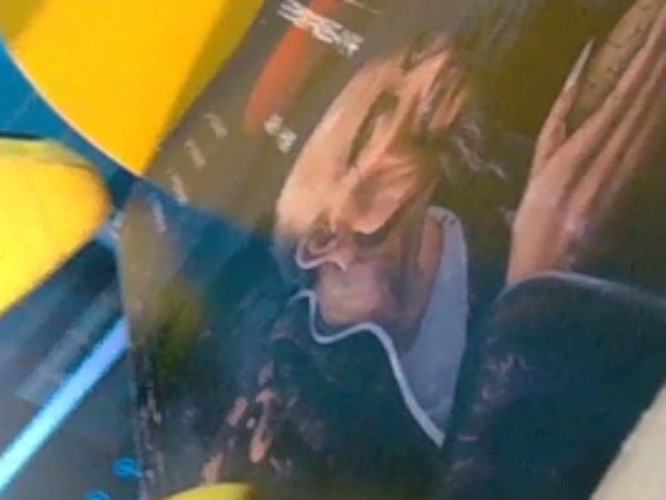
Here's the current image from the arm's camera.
Could you check if the surface at [54, 466] is closer to the camera than 1000 mm? Format: JSON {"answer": true}
Does the surface at [51, 154] appear deeper in the image than the surface at [596, 370]? Format: JSON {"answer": true}
How far do you reckon the surface at [144, 136] is from the surface at [652, 270] in mm? Format: JSON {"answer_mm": 201}
